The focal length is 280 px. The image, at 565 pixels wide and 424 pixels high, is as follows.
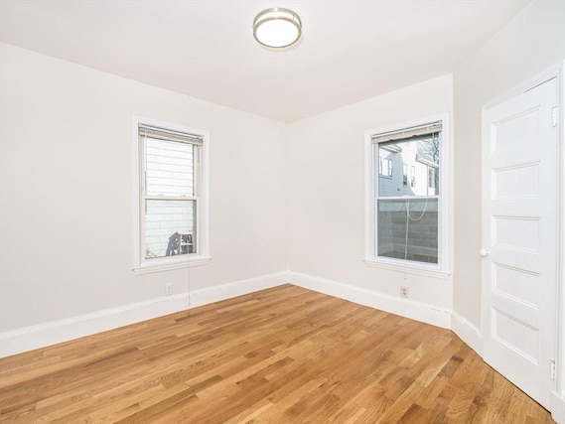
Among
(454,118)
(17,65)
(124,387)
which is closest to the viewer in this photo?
(124,387)

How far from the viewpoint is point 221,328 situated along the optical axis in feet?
9.88

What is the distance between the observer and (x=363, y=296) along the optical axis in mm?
3770

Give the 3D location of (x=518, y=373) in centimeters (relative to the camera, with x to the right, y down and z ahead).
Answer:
(169, 116, 210)

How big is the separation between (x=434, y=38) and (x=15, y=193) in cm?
387

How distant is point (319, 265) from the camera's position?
4.36 m

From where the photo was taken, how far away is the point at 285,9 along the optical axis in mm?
1998

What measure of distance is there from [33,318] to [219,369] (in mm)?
1834

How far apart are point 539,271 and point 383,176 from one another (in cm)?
203

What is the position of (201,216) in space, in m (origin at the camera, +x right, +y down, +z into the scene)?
(-1.12, 0.07, 3.78)

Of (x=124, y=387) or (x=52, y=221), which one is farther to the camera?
(x=52, y=221)

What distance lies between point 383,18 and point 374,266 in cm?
269

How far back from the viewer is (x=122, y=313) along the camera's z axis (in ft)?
9.81

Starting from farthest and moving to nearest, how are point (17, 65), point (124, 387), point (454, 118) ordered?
point (454, 118), point (17, 65), point (124, 387)

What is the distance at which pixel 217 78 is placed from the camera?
122 inches

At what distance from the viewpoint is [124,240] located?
3031 millimetres

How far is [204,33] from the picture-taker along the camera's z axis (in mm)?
2270

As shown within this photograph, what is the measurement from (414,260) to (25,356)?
4034mm

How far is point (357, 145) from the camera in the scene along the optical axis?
12.6ft

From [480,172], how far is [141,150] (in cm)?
348

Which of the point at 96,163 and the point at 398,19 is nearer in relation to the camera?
the point at 398,19

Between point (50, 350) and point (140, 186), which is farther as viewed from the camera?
point (140, 186)

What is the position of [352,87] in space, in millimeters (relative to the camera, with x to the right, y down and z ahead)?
(815, -1470, 3384)
